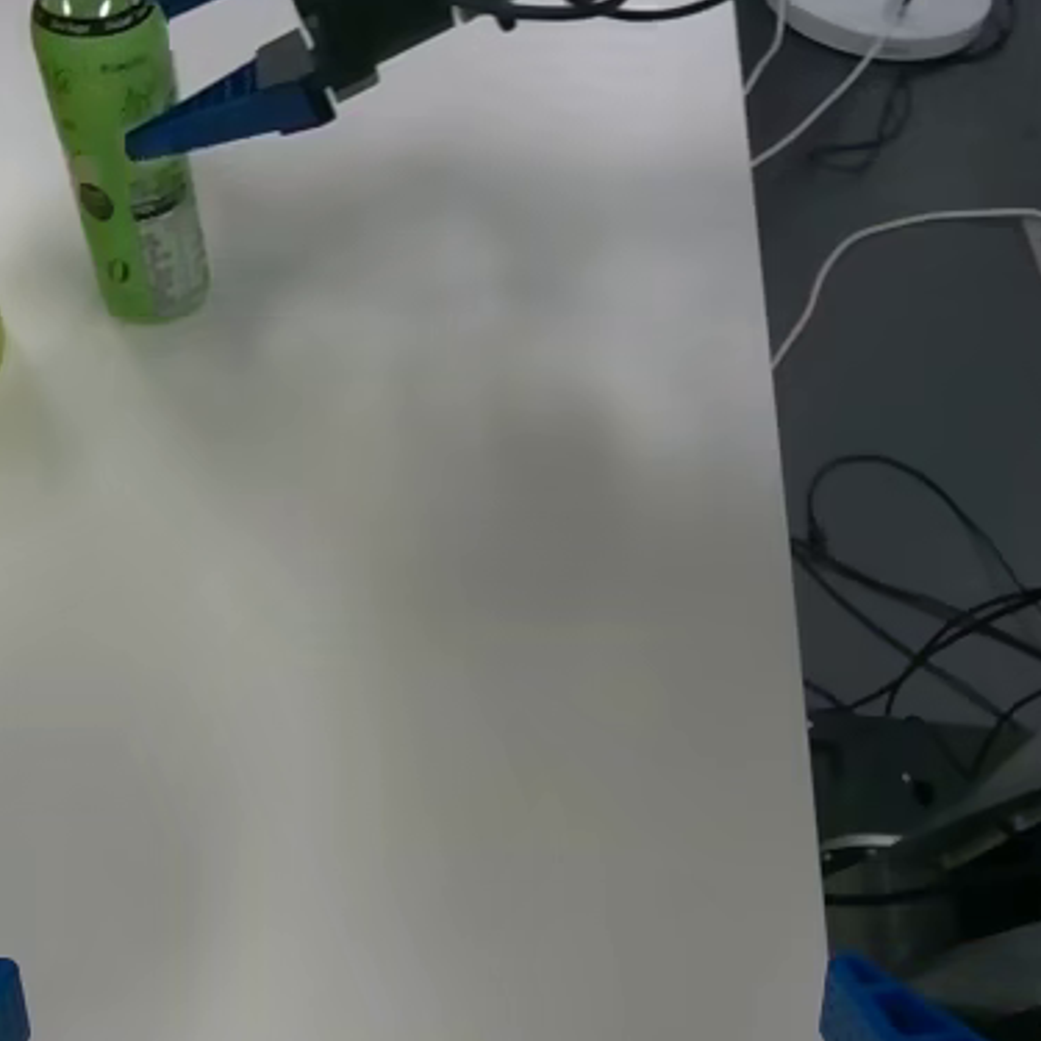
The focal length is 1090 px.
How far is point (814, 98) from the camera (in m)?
2.07
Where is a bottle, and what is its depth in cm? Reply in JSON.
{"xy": [120, 142], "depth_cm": 51.2}
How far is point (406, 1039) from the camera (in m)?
0.40
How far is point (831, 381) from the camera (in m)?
1.71
